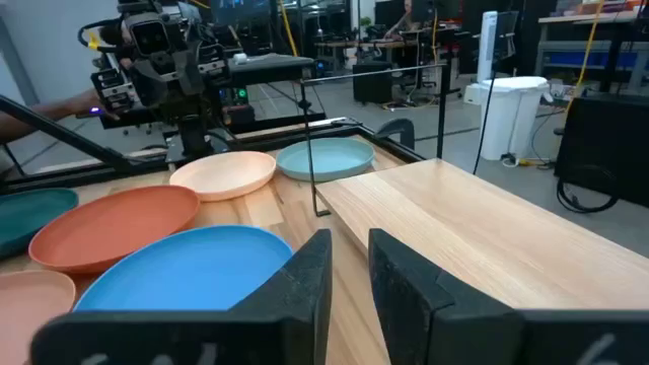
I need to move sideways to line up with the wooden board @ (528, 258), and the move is 6.9 in to the right.
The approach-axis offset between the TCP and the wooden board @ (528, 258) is 6.2 in.
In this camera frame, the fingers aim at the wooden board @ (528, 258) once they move down.
